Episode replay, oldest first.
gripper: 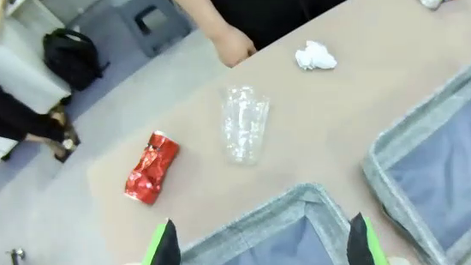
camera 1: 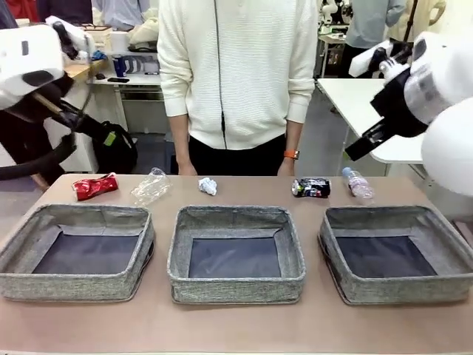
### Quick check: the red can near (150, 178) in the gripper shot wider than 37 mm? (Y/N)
Y.

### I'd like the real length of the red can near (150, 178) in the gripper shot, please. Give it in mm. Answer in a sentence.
The overall length of the red can near (150, 178) in the gripper shot works out to 120 mm.

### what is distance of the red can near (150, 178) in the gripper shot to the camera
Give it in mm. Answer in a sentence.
The range from the camera to the red can near (150, 178) in the gripper shot is 517 mm.

